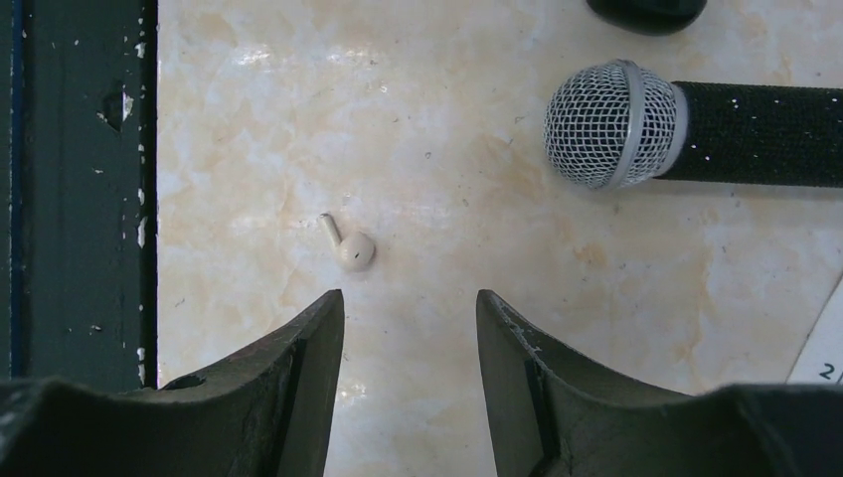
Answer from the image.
Straight-line range from the fingertips to the black glittery microphone at pixel (636, 128): 9.9 cm.
